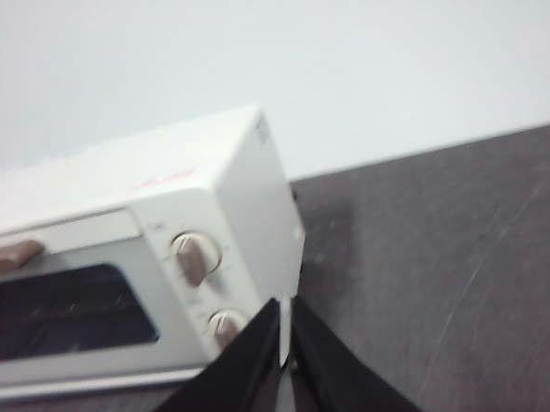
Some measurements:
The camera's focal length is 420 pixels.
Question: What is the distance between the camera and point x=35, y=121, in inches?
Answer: 30.3 in

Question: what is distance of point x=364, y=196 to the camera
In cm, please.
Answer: 62.6 cm

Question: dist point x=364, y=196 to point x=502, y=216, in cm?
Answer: 19.3 cm

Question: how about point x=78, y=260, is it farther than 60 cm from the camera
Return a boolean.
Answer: False

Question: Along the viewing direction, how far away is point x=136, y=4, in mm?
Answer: 653 mm

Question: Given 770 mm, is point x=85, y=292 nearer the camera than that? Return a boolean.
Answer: True

